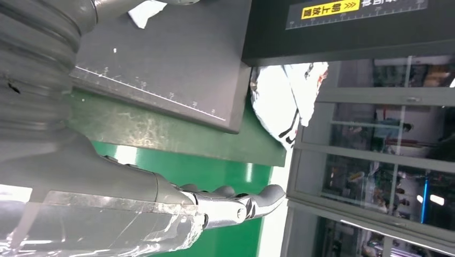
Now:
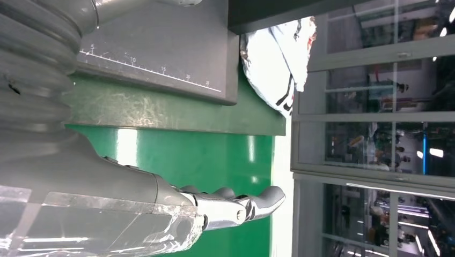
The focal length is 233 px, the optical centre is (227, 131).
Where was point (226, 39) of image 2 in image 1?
[238, 70]
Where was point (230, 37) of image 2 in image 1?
[242, 68]
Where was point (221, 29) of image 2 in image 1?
[235, 60]
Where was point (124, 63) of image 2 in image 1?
[133, 87]
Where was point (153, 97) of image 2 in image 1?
[157, 119]
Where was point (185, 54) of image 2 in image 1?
[195, 82]
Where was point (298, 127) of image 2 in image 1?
[299, 154]
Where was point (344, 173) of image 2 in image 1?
[339, 209]
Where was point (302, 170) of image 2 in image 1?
[297, 199]
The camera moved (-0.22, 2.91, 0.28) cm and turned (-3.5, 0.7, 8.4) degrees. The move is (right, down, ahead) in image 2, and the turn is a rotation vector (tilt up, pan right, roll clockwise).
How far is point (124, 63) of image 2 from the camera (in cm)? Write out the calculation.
Match in image 1: (133, 87)
Lens distortion: small
With the camera's turn undone = (133, 87) rotated by (3.5, -0.7, -8.4) degrees = (122, 87)
Parallax in y = 87 - 63 = 24 px
Pixels from centre = 87 - 131 = -44 px
Depth = (focal length * move down - pixels from centre * move ahead) / parallax = (233 * 2.91 - (-44) * 0.28) / 24 = (678.03 - (-12.32)) / 24 = 690.35 / 24 = 28.8 cm
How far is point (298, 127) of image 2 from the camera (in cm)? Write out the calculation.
Match in image 1: (299, 154)
Lens distortion: small
With the camera's turn undone = (299, 154) rotated by (3.5, -0.7, -8.4) degrees = (297, 129)
Parallax in y = 129 - 127 = 2 px, too small to triangulate
Estimated depth: about 232.0 cm
